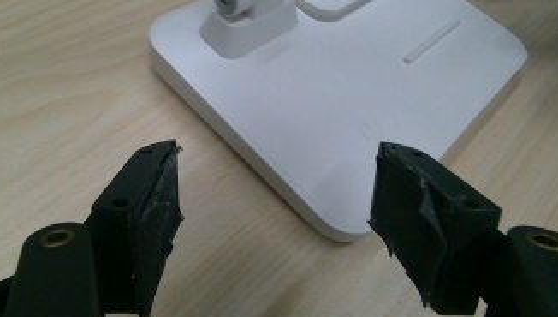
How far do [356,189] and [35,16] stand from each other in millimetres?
166

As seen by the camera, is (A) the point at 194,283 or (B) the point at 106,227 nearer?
(B) the point at 106,227

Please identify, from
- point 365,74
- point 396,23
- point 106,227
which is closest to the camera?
point 106,227

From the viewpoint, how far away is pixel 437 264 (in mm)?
65

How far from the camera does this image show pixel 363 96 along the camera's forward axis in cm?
15.9

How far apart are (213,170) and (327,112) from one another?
51 mm

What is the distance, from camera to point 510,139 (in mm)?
185

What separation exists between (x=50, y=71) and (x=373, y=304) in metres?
0.157

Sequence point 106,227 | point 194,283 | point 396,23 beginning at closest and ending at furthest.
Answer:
point 106,227 → point 194,283 → point 396,23

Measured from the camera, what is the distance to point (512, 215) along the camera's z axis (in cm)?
16.1

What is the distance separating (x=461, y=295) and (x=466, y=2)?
0.671 feet

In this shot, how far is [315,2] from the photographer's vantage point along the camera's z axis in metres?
0.182

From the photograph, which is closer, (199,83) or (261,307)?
(261,307)

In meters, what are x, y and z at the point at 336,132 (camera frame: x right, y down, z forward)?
(0.022, -0.010, 0.147)

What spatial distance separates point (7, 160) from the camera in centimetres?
12.6

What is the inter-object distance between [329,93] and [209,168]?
2.31 inches

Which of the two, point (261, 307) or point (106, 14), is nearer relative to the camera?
point (261, 307)

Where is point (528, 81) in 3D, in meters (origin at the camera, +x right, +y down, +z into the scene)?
(0.136, -0.042, 0.214)

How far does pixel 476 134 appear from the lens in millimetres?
182

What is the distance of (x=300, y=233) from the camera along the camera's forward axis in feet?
0.445

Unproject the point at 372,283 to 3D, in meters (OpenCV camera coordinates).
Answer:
(0.032, 0.043, 0.131)

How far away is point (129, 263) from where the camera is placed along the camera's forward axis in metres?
0.063

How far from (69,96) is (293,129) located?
0.093m
